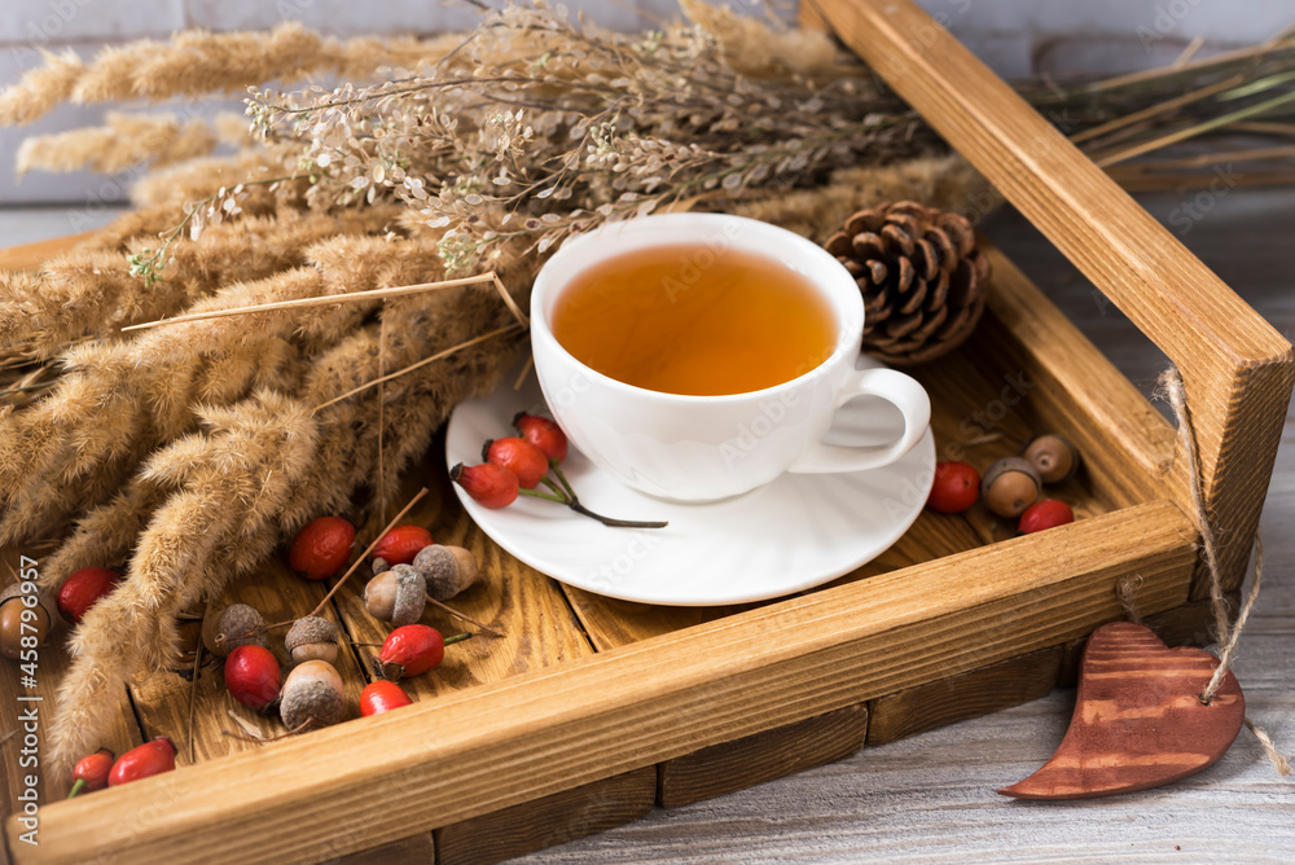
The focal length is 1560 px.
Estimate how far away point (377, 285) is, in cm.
46.7
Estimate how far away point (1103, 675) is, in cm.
43.5
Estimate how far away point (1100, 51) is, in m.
0.670
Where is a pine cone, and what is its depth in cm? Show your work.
Pixel: (913, 279)
Opposite edges: (883, 205), (944, 354)
Apparent size = √((944 − 883)² + (354 − 205)²) = 161 px
Real size ≈ 5.3 cm
Distance = focal length × real size / apparent size = 1560 × 5.3 / 161 = 51.4 cm
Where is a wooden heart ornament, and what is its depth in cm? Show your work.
Pixel: (1136, 718)
Opposite edges: (1006, 795), (1216, 666)
Apparent size = √((1216 − 1006)² + (795 − 666)²) = 246 px
Real size ≈ 6.8 cm
Distance = focal length × real size / apparent size = 1560 × 6.8 / 246 = 43.1 cm
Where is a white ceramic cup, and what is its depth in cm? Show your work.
Pixel: (729, 420)
Opposite edges: (531, 338), (927, 420)
Apparent size = √((927 − 531)² + (420 − 338)²) = 404 px
Real size ≈ 11.5 cm
Distance = focal length × real size / apparent size = 1560 × 11.5 / 404 = 44.4 cm
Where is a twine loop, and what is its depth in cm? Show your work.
Pixel: (1210, 557)
Opposite edges: (1171, 367), (1283, 775)
Apparent size = √((1283 − 1171)² + (775 − 367)²) = 423 px
Real size ≈ 11.8 cm
Distance = focal length × real size / apparent size = 1560 × 11.8 / 423 = 43.5 cm
